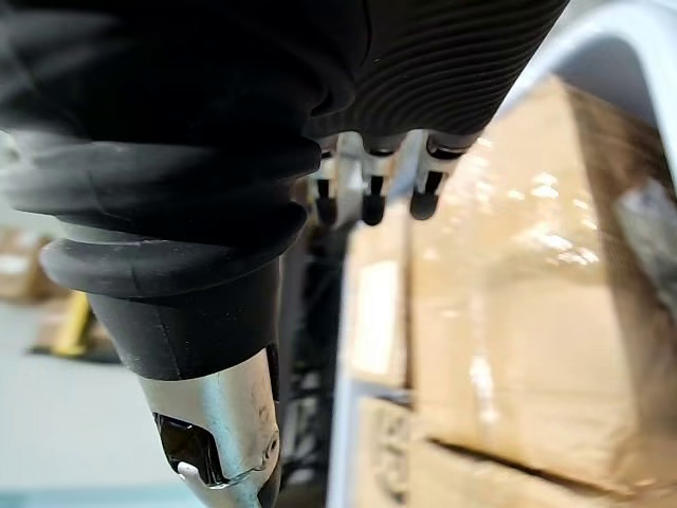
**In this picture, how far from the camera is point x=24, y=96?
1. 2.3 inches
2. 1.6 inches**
2

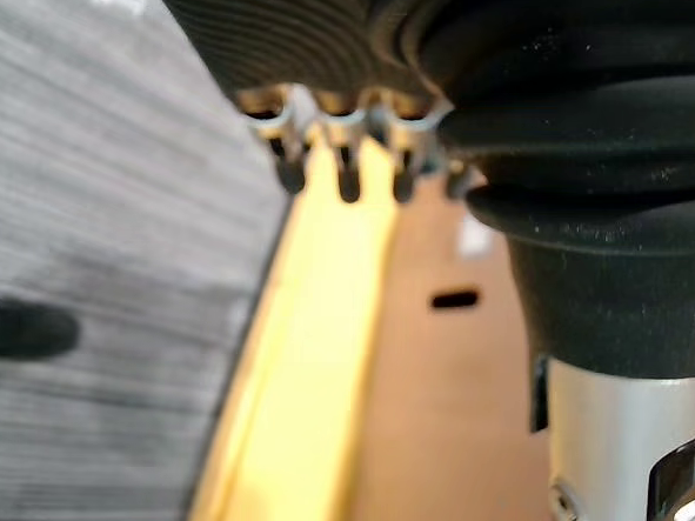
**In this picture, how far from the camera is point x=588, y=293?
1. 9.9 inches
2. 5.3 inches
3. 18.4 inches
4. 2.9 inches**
4

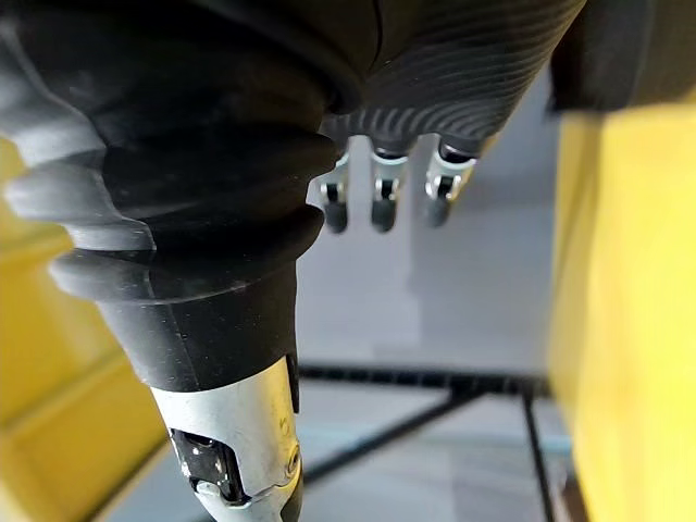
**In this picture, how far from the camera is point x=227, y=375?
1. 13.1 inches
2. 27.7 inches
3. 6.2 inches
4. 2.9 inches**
4

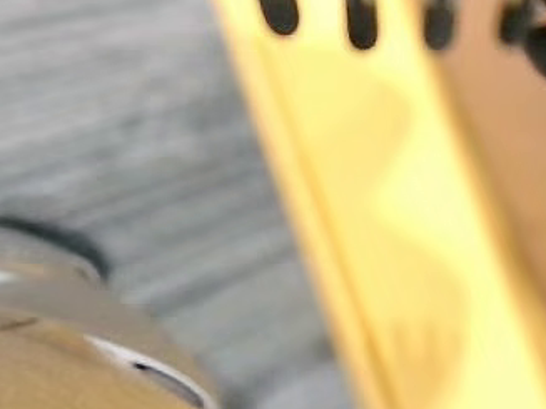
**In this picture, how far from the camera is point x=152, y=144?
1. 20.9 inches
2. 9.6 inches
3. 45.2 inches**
1

